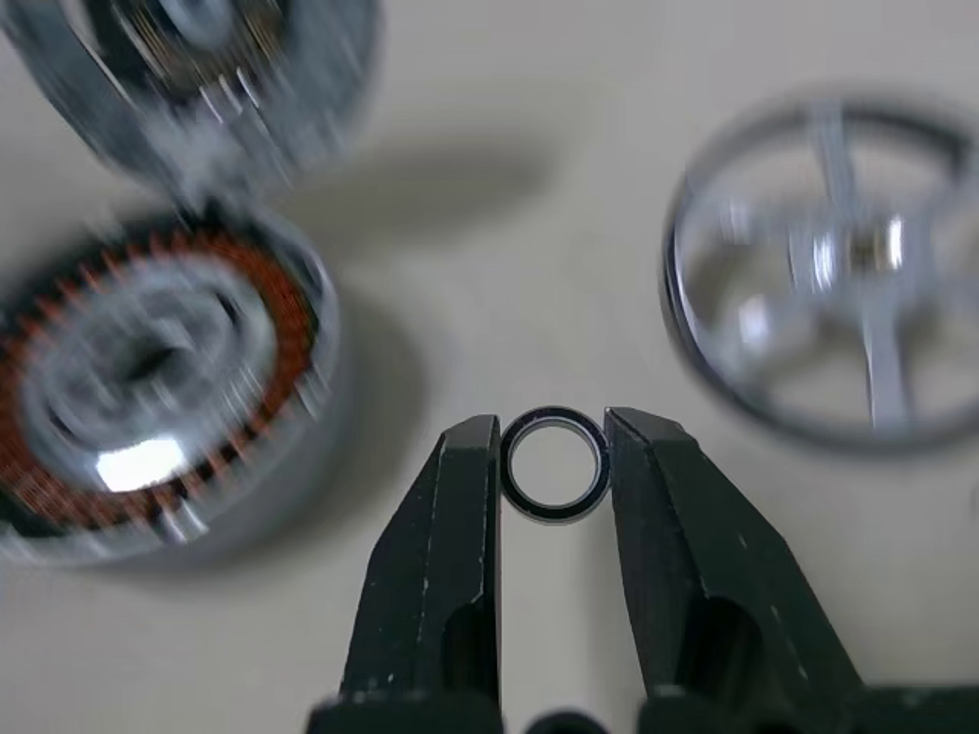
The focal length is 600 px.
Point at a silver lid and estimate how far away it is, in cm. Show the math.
Pixel: (211, 98)
Edges: (51, 102), (358, 102)
Apparent span = 358 - 51 = 307 px
True span: about 7.2 cm
Depth = focal length * true span / apparent span = 600 * 7.2 / 307 = 14.1 cm
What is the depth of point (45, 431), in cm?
13.3
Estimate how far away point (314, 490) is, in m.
0.141
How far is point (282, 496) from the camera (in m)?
0.132
